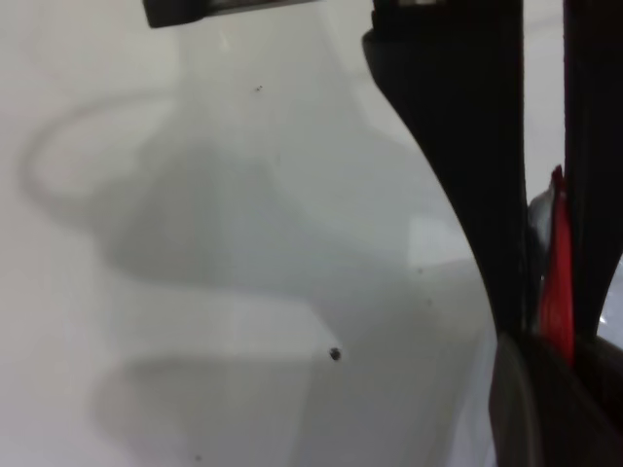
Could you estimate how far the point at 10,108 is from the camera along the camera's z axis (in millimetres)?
227

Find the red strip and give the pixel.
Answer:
(556, 282)

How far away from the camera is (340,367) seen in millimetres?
221

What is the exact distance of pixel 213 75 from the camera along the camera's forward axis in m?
0.243

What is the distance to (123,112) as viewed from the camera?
234mm

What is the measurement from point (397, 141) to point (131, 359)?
0.133 meters

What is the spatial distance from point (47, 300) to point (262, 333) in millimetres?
77

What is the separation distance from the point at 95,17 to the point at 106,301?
0.379ft

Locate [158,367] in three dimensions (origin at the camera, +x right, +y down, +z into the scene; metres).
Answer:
(-0.057, 0.045, 0.213)

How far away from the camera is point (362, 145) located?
0.243 meters

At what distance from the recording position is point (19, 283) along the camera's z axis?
0.698 ft

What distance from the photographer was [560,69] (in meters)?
0.259

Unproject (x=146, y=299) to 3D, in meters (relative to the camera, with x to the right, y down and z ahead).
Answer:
(-0.062, 0.021, 0.218)

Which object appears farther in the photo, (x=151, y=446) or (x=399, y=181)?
(x=399, y=181)

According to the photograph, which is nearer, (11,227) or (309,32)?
(11,227)

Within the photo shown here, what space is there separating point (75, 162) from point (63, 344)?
0.068 meters

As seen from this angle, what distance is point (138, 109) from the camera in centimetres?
23.6
